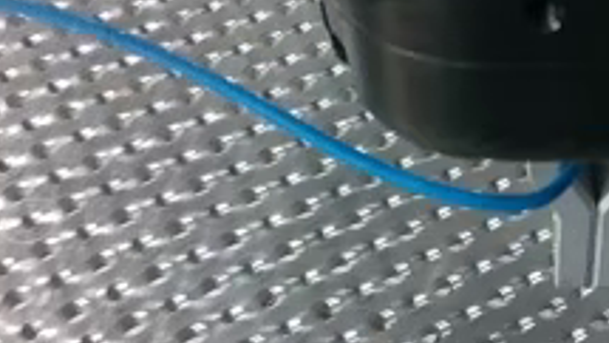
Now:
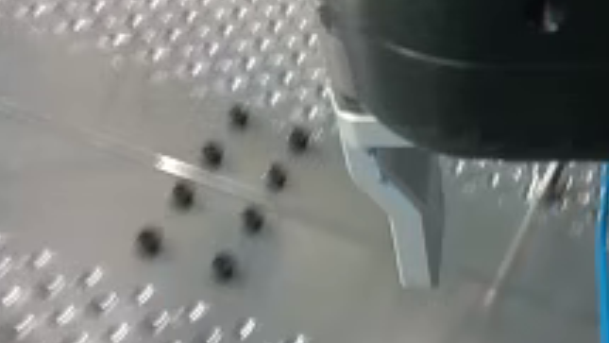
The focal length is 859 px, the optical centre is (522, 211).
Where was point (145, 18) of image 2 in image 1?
out of view
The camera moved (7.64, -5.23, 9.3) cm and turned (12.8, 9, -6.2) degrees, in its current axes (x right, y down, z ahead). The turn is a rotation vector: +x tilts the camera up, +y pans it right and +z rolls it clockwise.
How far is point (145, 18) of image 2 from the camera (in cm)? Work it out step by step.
In image 1: out of view, so can't triangulate
Estimated depth ≈ 45.2 cm
